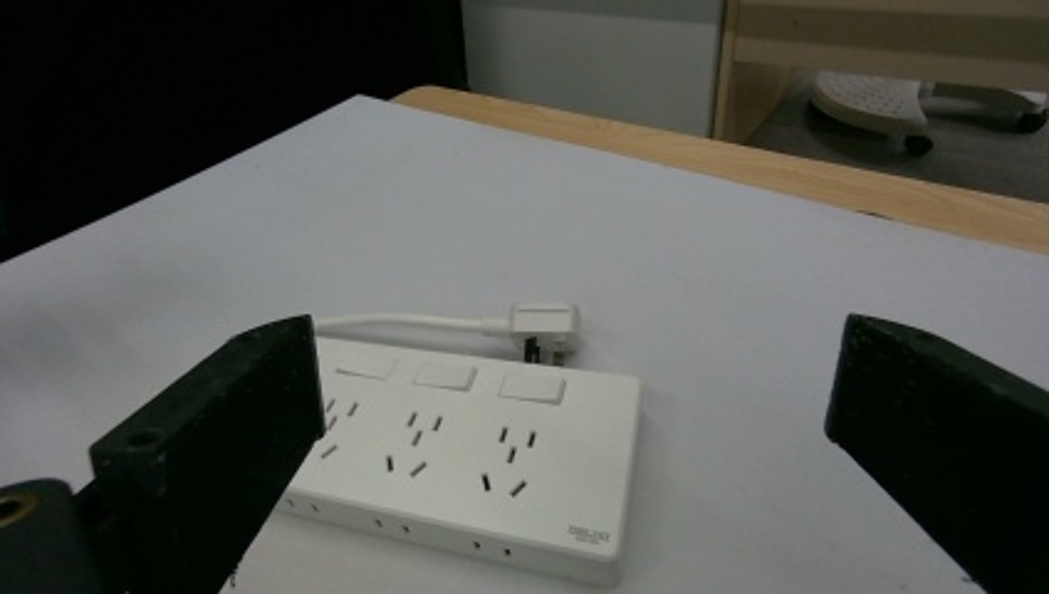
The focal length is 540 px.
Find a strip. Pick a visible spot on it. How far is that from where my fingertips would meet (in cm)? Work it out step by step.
Where the fingertips would meet: at (566, 328), depth ≈ 11.2 cm
Strip: at (458, 466), depth ≈ 22.2 cm
Forward = object depth - fingertip depth = 22.2 - 11.2 = 11.0 cm
Right of the fingertips ≈ -3.6 cm
Down from the fingertips ≈ 6.4 cm
Total distance = sqrt(forward^2 + right^2 + down^2) = sqrt(11.0^2 + (-3.6)^2 + 6.4^2) = 13.2 cm
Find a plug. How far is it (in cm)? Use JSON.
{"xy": [545, 325], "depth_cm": 26.9}
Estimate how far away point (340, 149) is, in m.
0.538
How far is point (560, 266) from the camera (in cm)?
35.5
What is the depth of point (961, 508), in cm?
7.2
